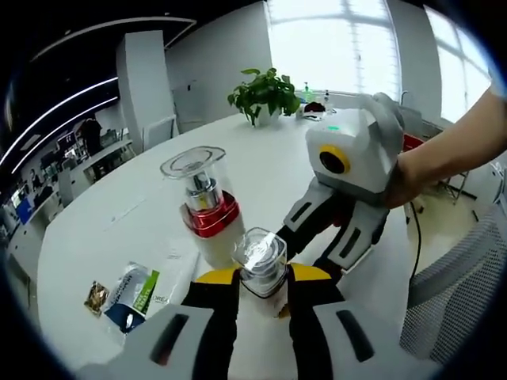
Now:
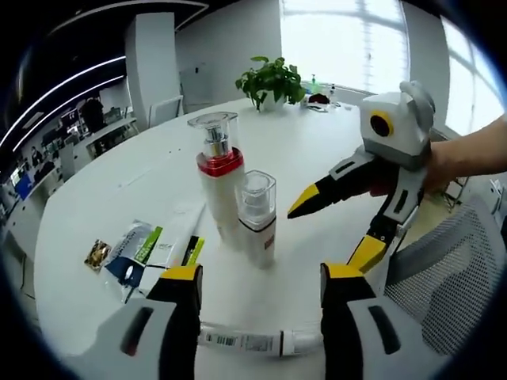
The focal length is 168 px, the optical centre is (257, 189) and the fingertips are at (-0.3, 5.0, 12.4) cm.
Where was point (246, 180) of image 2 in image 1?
[246, 244]
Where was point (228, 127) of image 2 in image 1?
[214, 168]
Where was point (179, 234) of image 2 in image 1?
[177, 282]
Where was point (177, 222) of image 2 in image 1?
[173, 266]
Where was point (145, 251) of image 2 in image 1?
[143, 299]
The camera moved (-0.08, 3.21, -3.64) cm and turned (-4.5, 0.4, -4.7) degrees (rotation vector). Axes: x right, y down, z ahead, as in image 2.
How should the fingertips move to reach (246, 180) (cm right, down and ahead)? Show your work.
In image 1: (246, 244)
Lens distortion: small
Without the rotation = (246, 244) rotated by (4.5, -0.4, 4.7) degrees = (241, 229)
Disparity in y = 229 - 180 = 49 px
Pixels from centre = 229 - 189 = 40 px
Depth = (focal length · move down - pixels from centre · move ahead) / disparity = (168 · 3.21 - 40 · (-3.64)) / 49 = (539.28 - (-145.6)) / 49 = 684.88 / 49 = 14.0 cm
Right of the camera = (x - centre x) · depth / focal length = (246 - 257) · 14.0 / 168 = -0.9 cm
Down from the camera = (y - centre y) · depth / focal length = (180 - 189) · 14.0 / 168 = -0.8 cm
Offset = (right, down, depth) - fingertips = (-0.9, -0.8, 14.0) - (-0.3, 5.0, 12.4) = (-0.6, -5.8, 1.6) cm
Is that point where the fingertips would close? no
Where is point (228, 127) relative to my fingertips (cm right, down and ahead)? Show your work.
In image 1: (214, 168)
Lens distortion: too large to triangulate
Depth by eye ≈ 13.6 cm
Right of the camera ≈ -2.5 cm
Down from the camera ≈ -5.4 cm
Offset = (right, down, depth) - fingertips = (-2.5, -5.4, 13.6) - (-0.3, 5.0, 12.4) = (-2.2, -10.4, 1.2) cm
Is that point where the fingertips would close? no
